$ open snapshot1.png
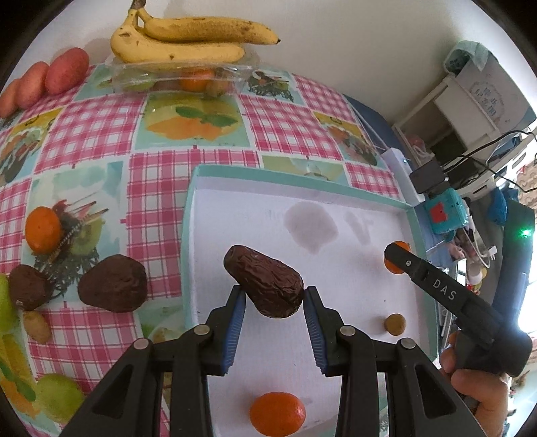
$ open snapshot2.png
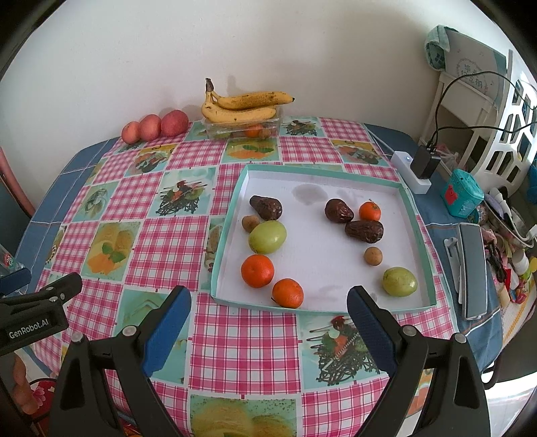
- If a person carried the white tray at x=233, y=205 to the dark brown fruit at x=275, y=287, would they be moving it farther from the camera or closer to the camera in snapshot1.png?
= closer
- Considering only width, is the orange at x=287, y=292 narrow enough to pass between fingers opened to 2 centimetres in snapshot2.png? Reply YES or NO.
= NO.
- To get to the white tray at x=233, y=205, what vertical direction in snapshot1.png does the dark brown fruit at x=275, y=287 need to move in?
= up
